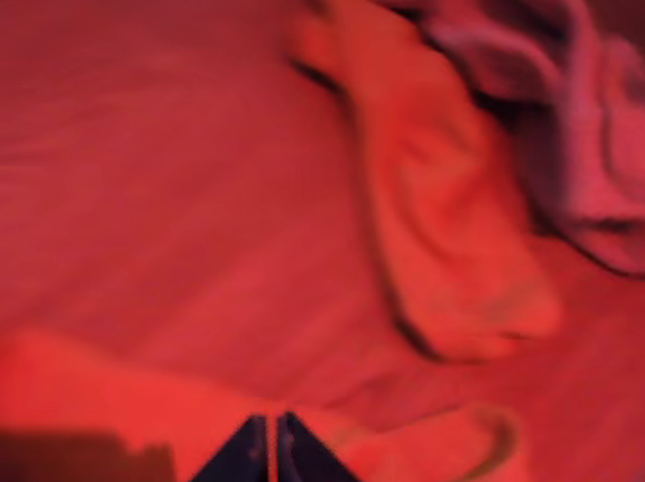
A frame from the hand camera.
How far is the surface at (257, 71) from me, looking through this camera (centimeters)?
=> 41.3
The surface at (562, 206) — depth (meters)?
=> 0.388
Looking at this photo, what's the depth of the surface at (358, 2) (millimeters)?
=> 417
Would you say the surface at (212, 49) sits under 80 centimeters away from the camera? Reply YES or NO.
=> YES
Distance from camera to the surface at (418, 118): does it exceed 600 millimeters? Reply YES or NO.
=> NO
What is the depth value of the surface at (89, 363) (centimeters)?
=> 29.3
